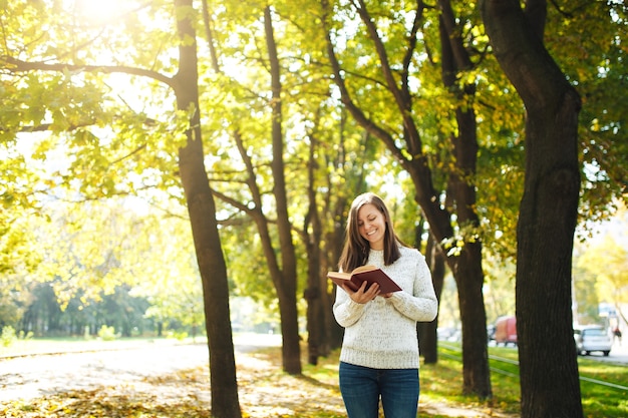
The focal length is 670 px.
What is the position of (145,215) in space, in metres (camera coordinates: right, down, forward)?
(-5.70, 0.20, 22.88)

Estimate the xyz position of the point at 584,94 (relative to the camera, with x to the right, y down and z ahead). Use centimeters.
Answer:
(598, -253, 1492)

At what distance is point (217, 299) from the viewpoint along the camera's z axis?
871cm

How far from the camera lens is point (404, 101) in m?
13.3

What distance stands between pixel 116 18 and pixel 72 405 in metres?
5.75

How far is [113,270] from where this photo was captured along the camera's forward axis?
2198 cm

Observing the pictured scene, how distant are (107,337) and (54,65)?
32.5m

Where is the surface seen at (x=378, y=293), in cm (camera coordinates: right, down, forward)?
(37, 48, 381)

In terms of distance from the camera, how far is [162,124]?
335 inches

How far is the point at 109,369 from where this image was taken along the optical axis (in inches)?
670

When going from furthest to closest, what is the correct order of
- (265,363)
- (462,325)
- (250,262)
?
1. (250,262)
2. (265,363)
3. (462,325)

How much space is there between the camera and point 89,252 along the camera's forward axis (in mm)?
21125

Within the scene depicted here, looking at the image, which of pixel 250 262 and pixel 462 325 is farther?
pixel 250 262

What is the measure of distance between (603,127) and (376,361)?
51.1 ft

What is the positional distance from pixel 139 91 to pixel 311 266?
33.4 ft

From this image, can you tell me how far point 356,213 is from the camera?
4.20m

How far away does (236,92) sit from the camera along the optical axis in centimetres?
1118

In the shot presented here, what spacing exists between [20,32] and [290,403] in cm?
748

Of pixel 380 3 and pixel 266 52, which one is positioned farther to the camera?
pixel 266 52

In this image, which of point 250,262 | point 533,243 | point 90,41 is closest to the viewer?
point 533,243

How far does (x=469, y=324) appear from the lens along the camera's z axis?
12938mm

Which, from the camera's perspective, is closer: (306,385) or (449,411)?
(449,411)

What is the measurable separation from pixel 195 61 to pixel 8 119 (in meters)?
3.00
